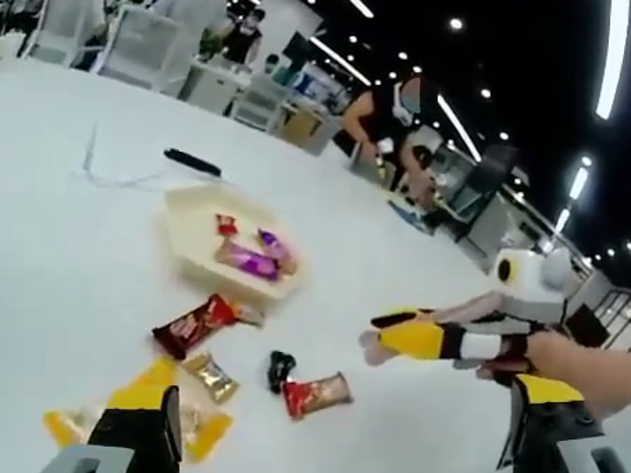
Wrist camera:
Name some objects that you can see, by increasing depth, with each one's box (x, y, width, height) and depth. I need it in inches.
- yellow candy wrapper: [182, 353, 57, 50], 8.0 in
- red wrapped candy: [153, 295, 85, 65], 8.2 in
- red wrapped candy: [282, 373, 71, 47], 9.3 in
- purple wrapped candy: [215, 239, 64, 42], 13.1 in
- beige tray: [165, 185, 141, 121], 13.9 in
- red wrapped candy: [215, 214, 23, 24], 14.8 in
- purple wrapped candy: [259, 230, 38, 45], 15.8 in
- white office chair: [93, 7, 107, 89], 41.8 in
- black monitor: [468, 145, 50, 47], 73.6 in
- white office chair: [229, 75, 63, 57], 106.9 in
- black monitor: [282, 32, 32, 39], 124.5 in

